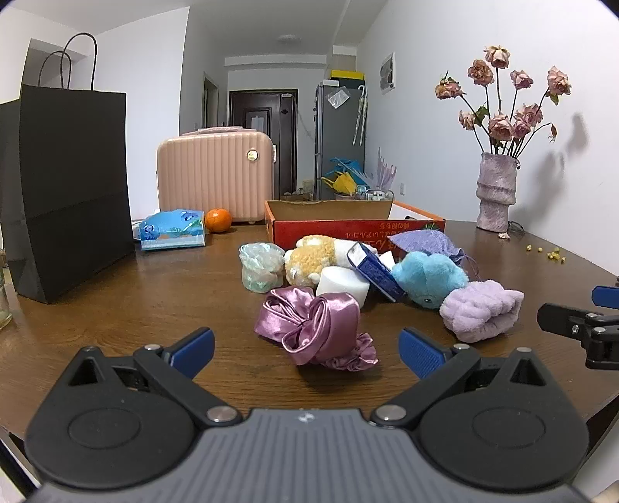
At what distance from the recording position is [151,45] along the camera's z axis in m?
2.104

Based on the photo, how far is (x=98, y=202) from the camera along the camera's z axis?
0.402 m

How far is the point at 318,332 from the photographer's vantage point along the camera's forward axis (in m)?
0.192

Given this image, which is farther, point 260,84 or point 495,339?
point 260,84

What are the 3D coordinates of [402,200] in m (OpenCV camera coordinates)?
(0.725, -0.449, 2.106)

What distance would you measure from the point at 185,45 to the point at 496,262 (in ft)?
10.691

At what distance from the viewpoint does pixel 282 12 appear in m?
2.383

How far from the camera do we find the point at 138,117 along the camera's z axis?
238.4 cm

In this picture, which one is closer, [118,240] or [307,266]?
[307,266]

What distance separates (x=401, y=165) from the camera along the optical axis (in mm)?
2070

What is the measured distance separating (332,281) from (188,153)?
1.766 feet

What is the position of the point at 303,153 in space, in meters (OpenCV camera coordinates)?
(-0.083, -1.823, 4.781)

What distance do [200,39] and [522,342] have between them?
3.900m

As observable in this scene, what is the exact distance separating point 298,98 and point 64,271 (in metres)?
4.917

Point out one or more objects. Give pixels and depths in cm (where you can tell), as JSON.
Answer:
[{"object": "brown table", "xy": [155, 302], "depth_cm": 33.4}, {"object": "blue box", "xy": [373, 275], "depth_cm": 33.3}, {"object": "white foam cylinder", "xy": [342, 288]}, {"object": "pink suitcase", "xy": [215, 174], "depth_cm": 67.1}, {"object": "pink satin scrunchie", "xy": [313, 329], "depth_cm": 19.5}, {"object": "black paper bag", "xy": [66, 186], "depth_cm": 32.0}]

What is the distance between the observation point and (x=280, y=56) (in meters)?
3.844

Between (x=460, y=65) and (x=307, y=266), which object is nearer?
(x=307, y=266)

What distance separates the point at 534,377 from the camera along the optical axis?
0.225ft
